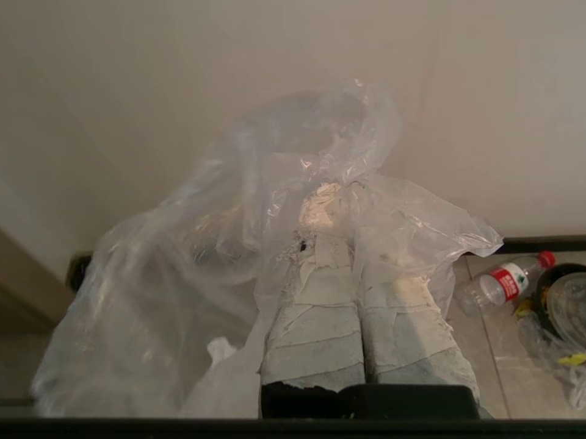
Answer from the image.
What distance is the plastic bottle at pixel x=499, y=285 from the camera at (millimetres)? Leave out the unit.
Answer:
709
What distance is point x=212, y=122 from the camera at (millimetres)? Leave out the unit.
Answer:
556
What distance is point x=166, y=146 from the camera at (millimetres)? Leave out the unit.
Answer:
593
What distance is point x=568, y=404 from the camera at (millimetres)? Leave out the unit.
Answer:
633
